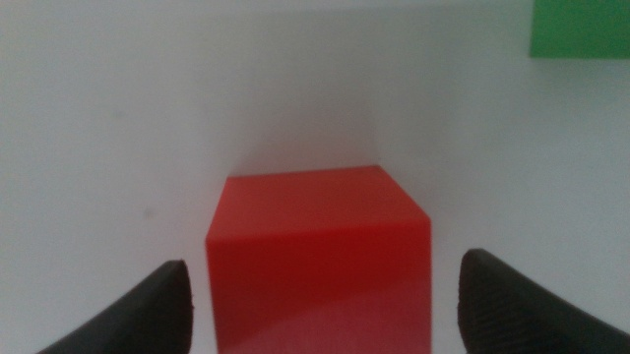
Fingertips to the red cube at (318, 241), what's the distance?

22 millimetres

